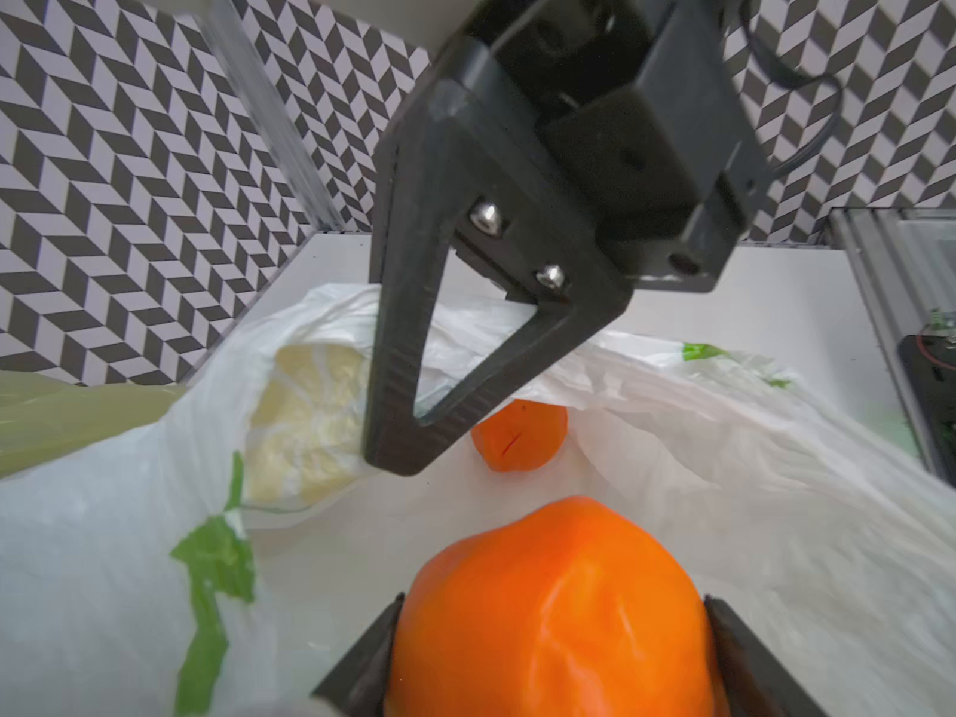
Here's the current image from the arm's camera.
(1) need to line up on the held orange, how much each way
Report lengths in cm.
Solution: Right by 0.4cm; up by 2.6cm
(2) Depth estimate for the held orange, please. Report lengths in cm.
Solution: 6.8cm
